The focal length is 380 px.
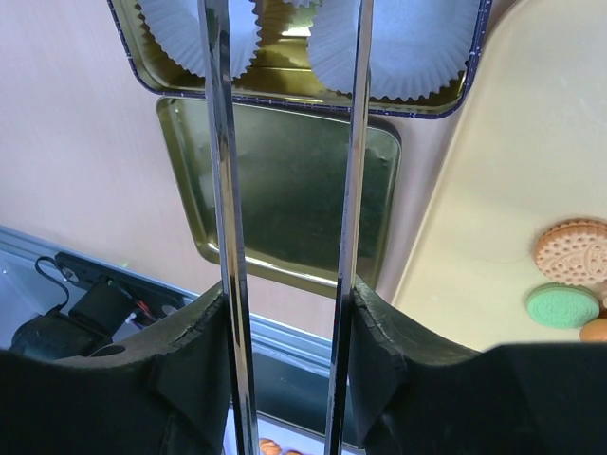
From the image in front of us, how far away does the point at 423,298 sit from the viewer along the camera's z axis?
31.9 cm

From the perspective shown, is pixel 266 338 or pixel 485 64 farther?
pixel 266 338

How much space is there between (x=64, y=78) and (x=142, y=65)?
0.140 m

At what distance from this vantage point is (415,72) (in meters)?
0.171

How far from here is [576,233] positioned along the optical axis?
8.72 inches

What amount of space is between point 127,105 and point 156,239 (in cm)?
15.9

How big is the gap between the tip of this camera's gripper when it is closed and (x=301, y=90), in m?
0.101

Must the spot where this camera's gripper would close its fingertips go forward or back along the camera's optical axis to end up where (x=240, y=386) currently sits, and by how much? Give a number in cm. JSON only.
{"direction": "back", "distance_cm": 3.5}

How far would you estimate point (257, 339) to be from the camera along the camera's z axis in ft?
1.589

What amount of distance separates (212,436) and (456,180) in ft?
0.673

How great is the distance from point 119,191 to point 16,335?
21.3 centimetres

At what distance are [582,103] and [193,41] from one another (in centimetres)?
20.8

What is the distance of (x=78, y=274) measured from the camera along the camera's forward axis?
0.517m

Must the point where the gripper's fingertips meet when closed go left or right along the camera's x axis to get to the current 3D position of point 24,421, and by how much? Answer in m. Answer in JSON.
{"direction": "left", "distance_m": 0.021}

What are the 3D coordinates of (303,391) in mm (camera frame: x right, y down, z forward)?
(-2, 233, 538)

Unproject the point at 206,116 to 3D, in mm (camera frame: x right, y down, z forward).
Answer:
(-72, -83, 270)

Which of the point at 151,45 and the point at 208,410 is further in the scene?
the point at 151,45

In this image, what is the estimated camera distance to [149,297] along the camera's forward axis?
49.0cm

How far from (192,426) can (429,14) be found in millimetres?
176

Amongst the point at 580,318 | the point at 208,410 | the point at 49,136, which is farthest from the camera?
the point at 49,136

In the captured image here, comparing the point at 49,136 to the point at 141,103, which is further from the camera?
the point at 49,136

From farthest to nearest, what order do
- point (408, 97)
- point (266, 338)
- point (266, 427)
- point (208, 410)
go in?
point (266, 427), point (266, 338), point (408, 97), point (208, 410)

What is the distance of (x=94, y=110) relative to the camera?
1.002 ft

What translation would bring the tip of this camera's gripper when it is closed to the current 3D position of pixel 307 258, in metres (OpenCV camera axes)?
(0.007, 0.006, 0.188)

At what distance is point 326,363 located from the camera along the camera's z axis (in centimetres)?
46.3

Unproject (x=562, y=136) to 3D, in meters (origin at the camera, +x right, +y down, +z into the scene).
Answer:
(0.137, -0.050, 0.197)

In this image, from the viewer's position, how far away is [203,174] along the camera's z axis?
310 mm
